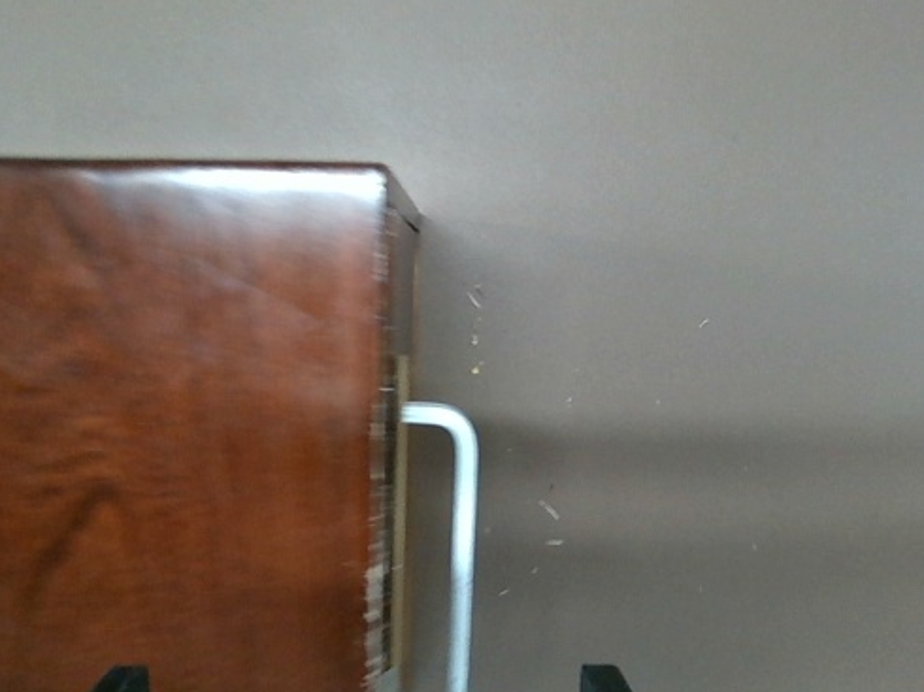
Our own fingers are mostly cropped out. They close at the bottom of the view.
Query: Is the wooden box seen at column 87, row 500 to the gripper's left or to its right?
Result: Left
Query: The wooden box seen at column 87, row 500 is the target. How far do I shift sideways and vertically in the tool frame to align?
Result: 10.8 cm left and 2.1 cm up
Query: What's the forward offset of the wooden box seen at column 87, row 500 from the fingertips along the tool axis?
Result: 10.4 cm
